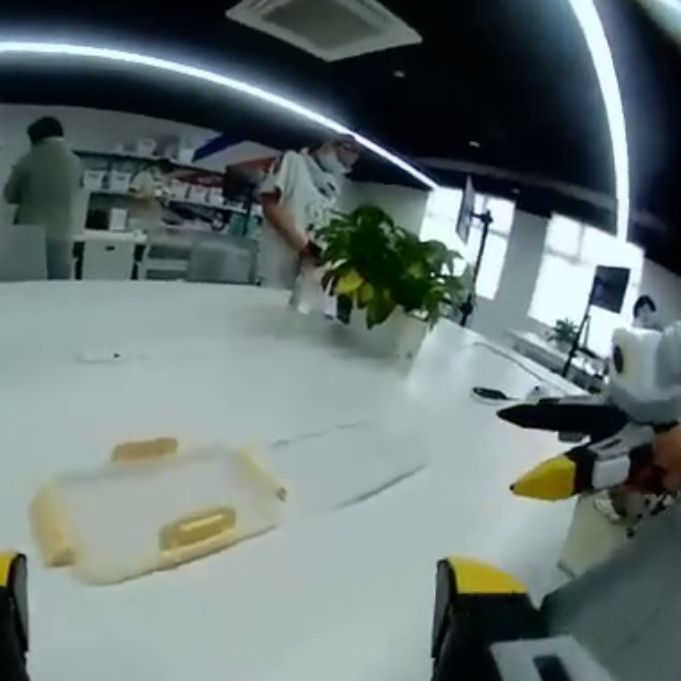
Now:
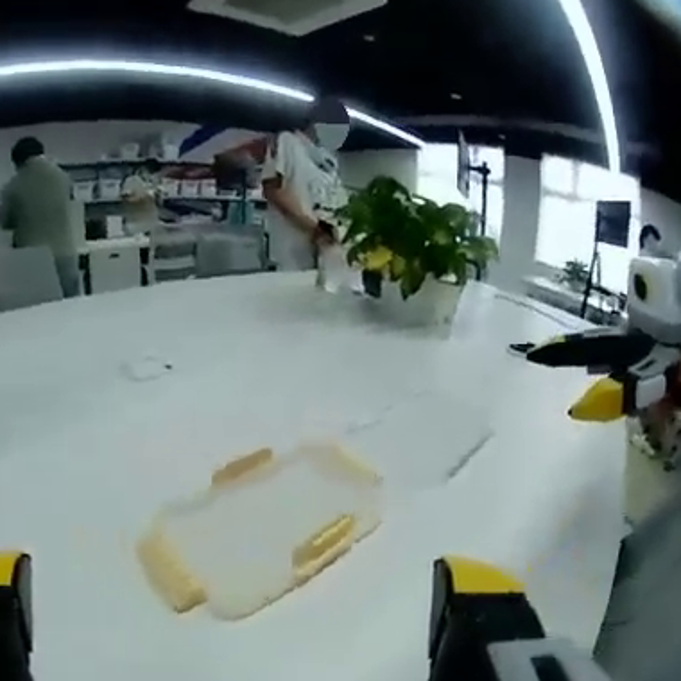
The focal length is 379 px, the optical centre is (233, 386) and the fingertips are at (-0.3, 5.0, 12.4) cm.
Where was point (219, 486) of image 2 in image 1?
[116, 463]
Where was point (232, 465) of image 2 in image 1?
[130, 445]
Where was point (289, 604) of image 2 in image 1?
[156, 583]
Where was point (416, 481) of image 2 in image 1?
[322, 499]
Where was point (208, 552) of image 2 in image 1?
[89, 521]
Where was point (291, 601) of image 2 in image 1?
[159, 580]
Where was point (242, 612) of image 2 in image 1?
[104, 580]
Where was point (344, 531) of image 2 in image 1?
[221, 526]
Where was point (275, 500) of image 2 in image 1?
[170, 488]
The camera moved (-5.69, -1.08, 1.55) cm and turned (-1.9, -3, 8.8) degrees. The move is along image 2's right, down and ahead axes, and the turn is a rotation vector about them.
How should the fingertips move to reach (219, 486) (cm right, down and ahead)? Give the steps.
Match in image 1: (116, 463)
Lens distortion: small
Without the rotation = (116, 463) rotated by (1.9, 3, -8.8) degrees = (150, 464)
Shift in x = 150 − 219 = -69 px
Pixels from centre = 150 − 233 = -83 px
Depth = (focal length × move right − pixels from centre × move ahead) / shift = (379 × (-5.69) − (-83) × 1.55) / (-69) = (-2156.51 − (-128.65)) / (-69) = -2027.86 / (-69) = 29.4 cm
Right of the camera ≈ -1.1 cm
Down from the camera ≈ 8.0 cm
Offset = (right, down, depth) − fingertips = (-1.1, 8.0, 29.4) − (-0.3, 5.0, 12.4) = (-0.8, 3.0, 17.0) cm
Between the fingers? no
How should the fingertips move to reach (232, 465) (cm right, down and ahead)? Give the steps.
Match in image 1: (130, 445)
Lens distortion: small
Without the rotation = (130, 445) rotated by (1.9, 3, -8.8) degrees = (160, 445)
Shift in x = 160 − 232 = -72 px
Pixels from centre = 160 − 233 = -73 px
Depth = (focal length × move right − pixels from centre × move ahead) / shift = (379 × (-5.69) − (-73) × 1.55) / (-72) = (-2156.51 − (-113.15)) / (-72) = -2043.36 / (-72) = 28.4 cm
Right of the camera = (x − centre x) × depth / focal length = (232 − 233) × 28.4 / 379 = -0.1 cm
Down from the camera = (y − centre y) × depth / focal length = (465 − 386) × 28.4 / 379 = 5.9 cm
Offset = (right, down, depth) − fingertips = (-0.1, 5.9, 28.4) − (-0.3, 5.0, 12.4) = (0.2, 0.9, 16.0) cm
Between the fingers? no
